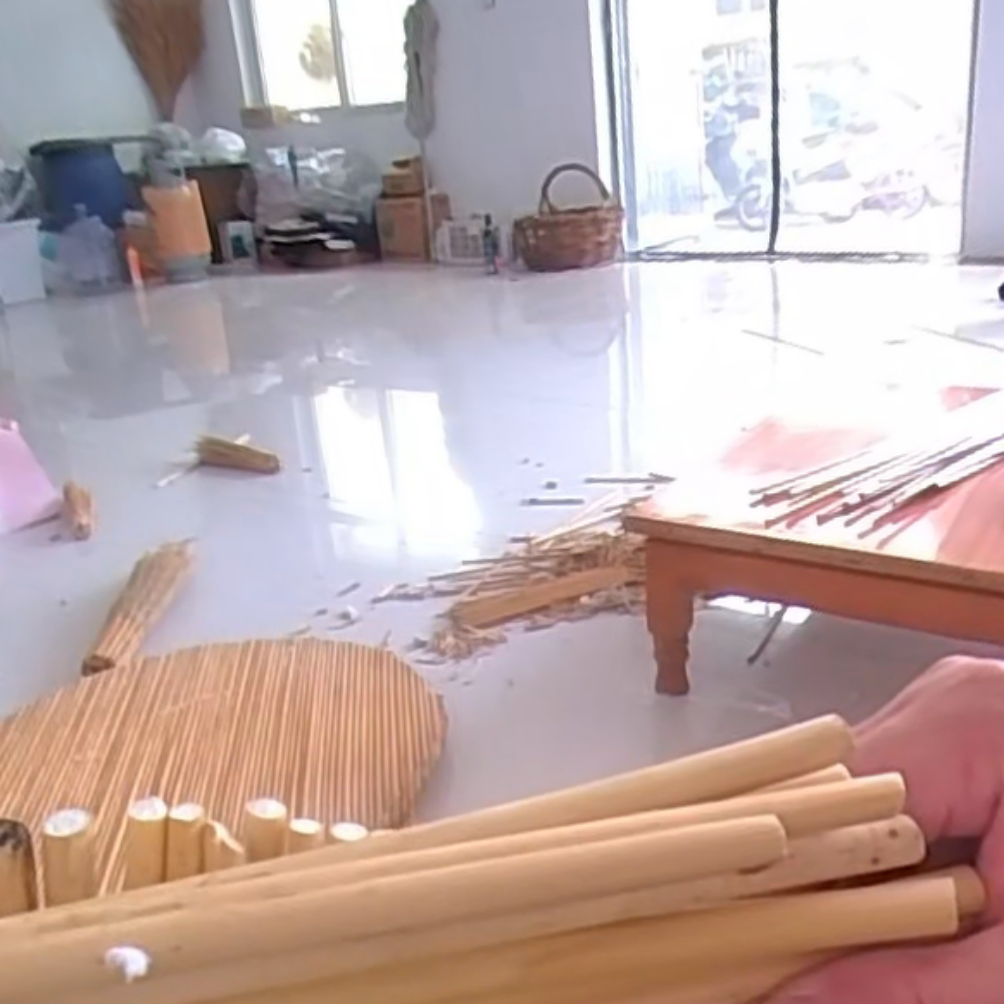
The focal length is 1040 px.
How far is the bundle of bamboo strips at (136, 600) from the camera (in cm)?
151.9
